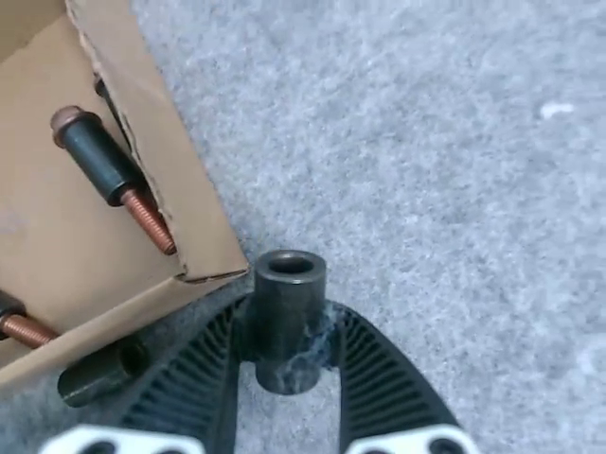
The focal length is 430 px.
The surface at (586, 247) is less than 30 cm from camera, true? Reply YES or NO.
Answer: YES
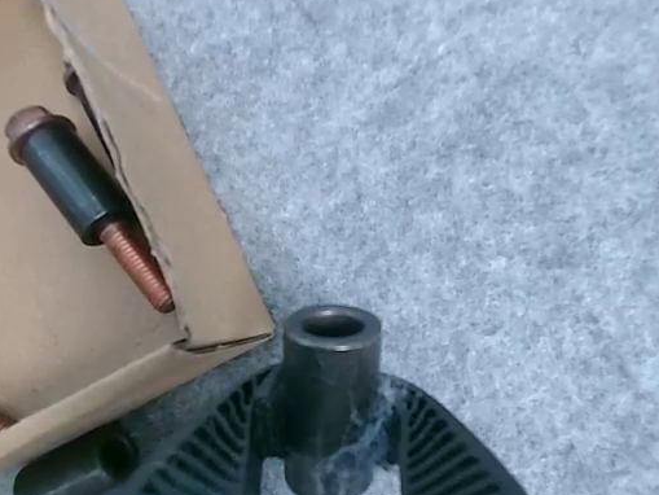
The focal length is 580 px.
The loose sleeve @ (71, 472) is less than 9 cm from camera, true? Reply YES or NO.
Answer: NO
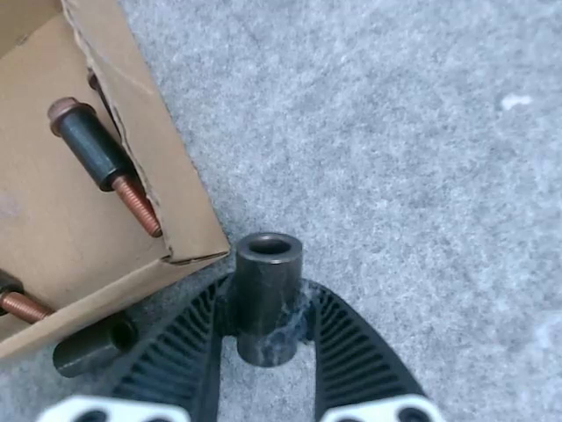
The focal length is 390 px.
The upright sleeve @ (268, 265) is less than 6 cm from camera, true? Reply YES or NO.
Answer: NO
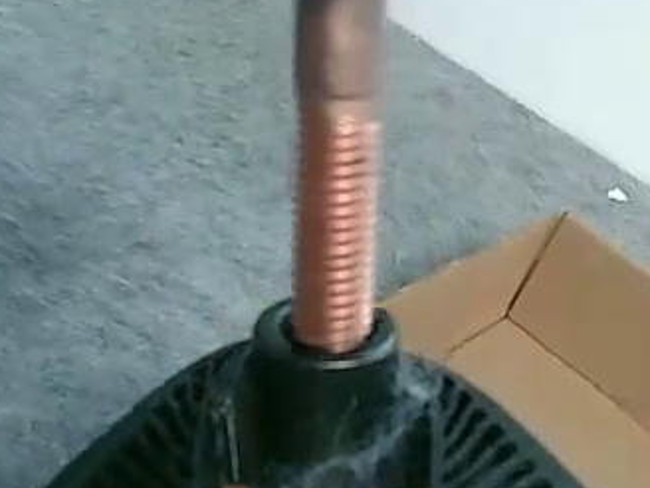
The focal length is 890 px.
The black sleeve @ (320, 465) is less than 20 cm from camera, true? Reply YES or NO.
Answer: YES
